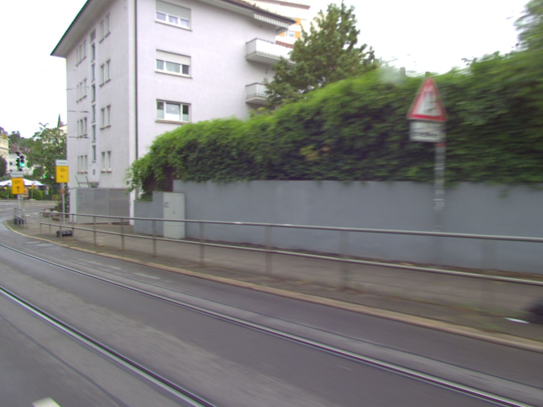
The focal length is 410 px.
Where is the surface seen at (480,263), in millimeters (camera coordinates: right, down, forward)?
(3542, 995, 6774)

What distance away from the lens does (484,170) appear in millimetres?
6650

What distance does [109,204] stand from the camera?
75.1ft

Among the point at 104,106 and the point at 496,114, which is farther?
the point at 104,106

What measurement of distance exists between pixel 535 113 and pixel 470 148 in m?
1.09

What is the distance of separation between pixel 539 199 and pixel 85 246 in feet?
42.6

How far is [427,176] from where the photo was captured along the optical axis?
7355mm

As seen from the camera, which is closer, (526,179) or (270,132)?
(526,179)

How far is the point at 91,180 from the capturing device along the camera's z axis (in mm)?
30626

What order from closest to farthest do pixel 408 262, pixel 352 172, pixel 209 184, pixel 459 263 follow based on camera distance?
pixel 459 263 → pixel 408 262 → pixel 352 172 → pixel 209 184

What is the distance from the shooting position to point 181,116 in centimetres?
2520

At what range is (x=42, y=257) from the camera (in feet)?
38.9

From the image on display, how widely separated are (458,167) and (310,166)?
338 cm

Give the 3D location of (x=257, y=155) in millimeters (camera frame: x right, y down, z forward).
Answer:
(-331, -1199, 10456)

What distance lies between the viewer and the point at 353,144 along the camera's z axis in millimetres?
8483

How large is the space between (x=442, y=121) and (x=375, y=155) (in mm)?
1656

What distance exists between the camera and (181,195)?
529 inches

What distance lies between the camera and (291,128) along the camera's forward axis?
31.6ft

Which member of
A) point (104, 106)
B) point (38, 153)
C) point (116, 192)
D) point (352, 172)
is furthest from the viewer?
point (38, 153)

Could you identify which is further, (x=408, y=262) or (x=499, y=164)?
(x=408, y=262)

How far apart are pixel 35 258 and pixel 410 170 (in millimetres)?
10057

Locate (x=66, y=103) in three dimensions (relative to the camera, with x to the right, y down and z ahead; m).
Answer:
(-18.31, -8.73, 37.76)

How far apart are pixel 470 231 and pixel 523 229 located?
808 mm
